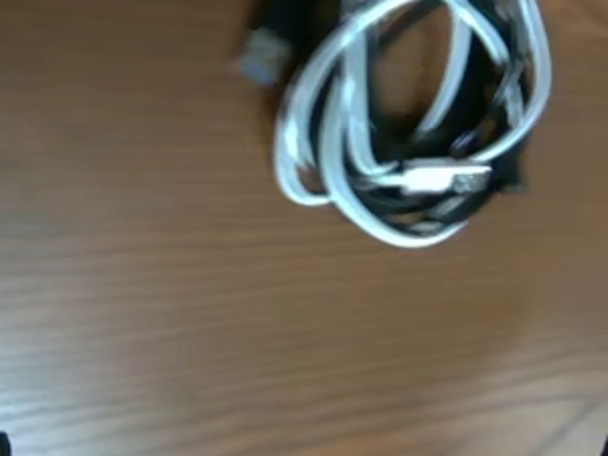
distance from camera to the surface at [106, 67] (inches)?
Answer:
6.9 inches.
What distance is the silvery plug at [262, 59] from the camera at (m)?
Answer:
0.197 metres.
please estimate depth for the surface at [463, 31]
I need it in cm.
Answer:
22.0 centimetres.
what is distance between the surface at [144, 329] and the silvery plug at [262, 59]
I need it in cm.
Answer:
8.7 centimetres.
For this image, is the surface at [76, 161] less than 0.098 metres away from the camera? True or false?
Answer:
False.
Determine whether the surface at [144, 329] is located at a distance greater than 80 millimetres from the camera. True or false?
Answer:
True.
